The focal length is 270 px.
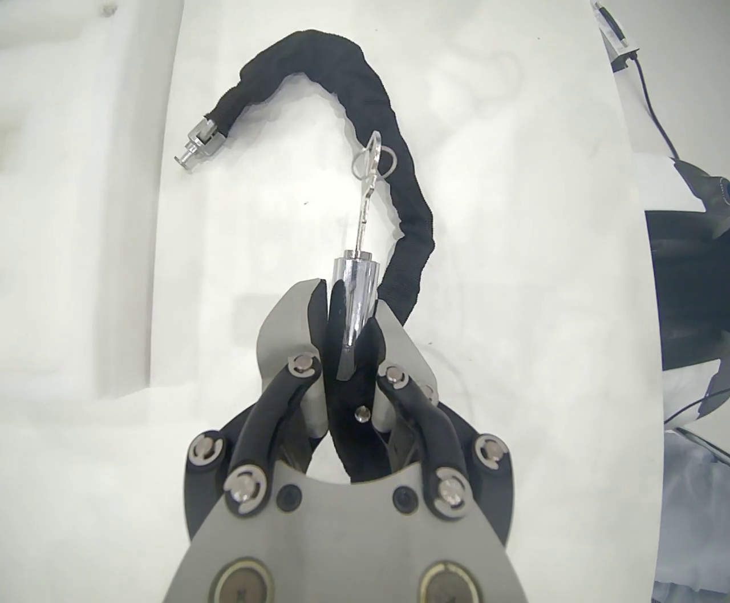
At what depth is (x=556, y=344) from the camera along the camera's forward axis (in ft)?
0.650

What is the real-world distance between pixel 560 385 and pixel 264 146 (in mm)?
280

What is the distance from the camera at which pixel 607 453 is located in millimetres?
196

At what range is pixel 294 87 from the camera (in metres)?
0.197

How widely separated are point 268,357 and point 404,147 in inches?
6.64

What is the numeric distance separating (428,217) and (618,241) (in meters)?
0.164

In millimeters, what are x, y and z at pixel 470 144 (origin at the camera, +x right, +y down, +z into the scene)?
(92, -124, 203)

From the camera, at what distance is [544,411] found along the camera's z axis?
0.195 meters

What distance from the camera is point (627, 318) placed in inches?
7.98

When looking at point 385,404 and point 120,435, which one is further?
point 120,435

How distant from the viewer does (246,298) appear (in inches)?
7.36

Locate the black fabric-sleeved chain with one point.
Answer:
[418,221]

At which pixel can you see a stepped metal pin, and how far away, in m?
(198, 143), 0.182 m

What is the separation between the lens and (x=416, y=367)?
0.097m

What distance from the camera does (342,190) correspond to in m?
0.195

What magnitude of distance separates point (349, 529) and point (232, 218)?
19.1 centimetres

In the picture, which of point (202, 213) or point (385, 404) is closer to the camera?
point (385, 404)

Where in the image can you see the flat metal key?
(366, 193)

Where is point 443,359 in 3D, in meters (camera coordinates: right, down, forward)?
(0.067, 0.038, 0.193)

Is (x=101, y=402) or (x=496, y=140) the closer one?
(x=101, y=402)
